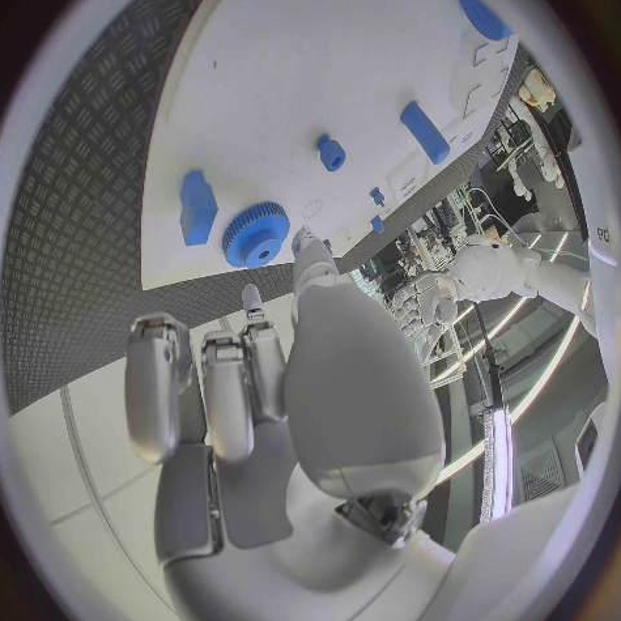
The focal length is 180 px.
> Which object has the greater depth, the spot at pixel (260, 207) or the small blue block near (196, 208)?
The spot at pixel (260, 207).
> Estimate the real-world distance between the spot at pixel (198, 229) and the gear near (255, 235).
Around 5.8 cm.
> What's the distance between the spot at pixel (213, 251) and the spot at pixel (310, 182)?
Around 9.5 cm.
